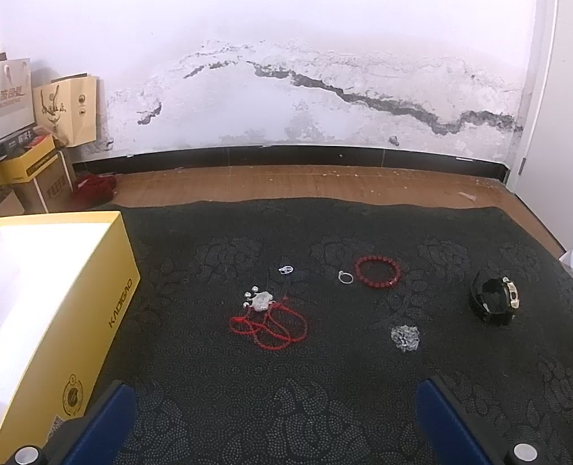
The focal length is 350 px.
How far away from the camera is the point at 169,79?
57.35 inches

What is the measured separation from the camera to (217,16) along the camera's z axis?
131.1cm

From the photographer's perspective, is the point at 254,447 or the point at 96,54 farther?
the point at 96,54

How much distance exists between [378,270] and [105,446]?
1.392 feet

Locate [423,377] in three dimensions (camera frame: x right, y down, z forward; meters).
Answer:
(0.149, 0.149, 0.323)

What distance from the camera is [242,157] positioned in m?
1.72

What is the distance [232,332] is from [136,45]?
1.53m

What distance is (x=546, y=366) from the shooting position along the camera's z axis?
1.059 feet

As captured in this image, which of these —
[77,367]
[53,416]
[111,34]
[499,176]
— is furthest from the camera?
[499,176]

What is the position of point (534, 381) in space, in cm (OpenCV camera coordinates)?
(30.2, 16.4, 30.6)

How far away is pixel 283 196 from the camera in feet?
4.91

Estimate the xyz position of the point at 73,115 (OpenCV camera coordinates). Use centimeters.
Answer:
(-96.8, -58.1, 132.2)

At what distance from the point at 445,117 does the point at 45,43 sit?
2.06 metres

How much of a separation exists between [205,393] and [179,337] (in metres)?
0.08

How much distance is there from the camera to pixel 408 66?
1480mm

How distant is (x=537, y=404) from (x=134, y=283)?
51.9 centimetres

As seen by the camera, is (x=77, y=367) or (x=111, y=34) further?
(x=111, y=34)

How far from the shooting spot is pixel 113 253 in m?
0.35

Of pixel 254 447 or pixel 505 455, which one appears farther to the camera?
pixel 254 447

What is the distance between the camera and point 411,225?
55.2 cm

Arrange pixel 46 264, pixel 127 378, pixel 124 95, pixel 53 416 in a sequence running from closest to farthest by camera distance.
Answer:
pixel 53 416 → pixel 127 378 → pixel 46 264 → pixel 124 95

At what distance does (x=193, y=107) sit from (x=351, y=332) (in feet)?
4.84

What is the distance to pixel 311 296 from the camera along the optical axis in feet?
1.37
